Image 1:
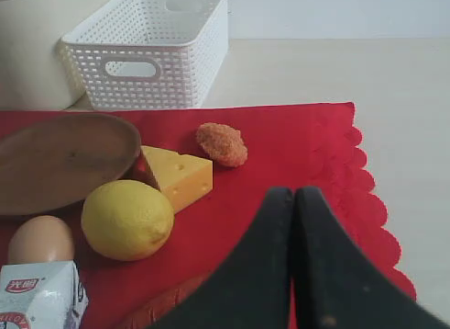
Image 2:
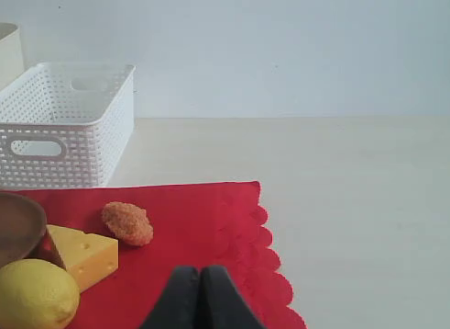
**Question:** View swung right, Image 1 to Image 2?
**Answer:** Yes

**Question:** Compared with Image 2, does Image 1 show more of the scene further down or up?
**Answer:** Down

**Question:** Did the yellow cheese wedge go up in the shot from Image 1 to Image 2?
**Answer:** No

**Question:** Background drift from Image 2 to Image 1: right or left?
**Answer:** Right

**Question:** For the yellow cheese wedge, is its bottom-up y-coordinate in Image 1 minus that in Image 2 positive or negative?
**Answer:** Positive

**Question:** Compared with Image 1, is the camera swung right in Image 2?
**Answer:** Yes

